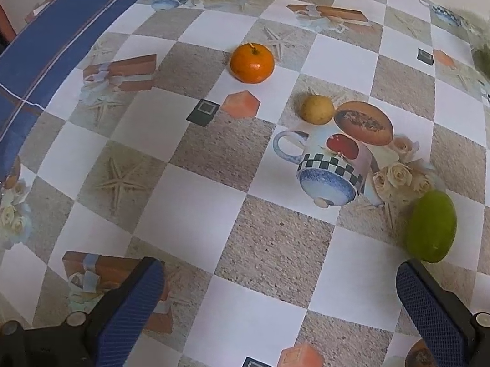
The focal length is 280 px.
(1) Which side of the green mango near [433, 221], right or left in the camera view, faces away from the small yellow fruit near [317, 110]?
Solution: right
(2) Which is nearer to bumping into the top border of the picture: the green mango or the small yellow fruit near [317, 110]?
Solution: the small yellow fruit
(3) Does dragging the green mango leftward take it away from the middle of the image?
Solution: no
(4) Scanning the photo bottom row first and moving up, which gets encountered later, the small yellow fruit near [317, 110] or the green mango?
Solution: the small yellow fruit
